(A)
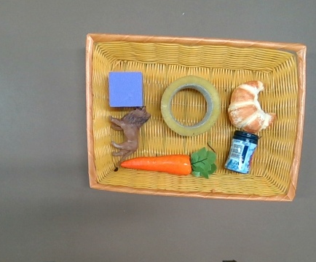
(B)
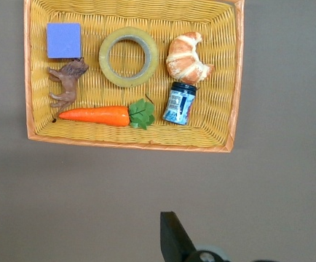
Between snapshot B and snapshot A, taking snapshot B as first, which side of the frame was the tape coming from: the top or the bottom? the top
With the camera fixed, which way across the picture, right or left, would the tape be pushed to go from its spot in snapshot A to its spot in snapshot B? left
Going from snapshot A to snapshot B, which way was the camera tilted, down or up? down
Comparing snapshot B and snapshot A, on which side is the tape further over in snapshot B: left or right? left
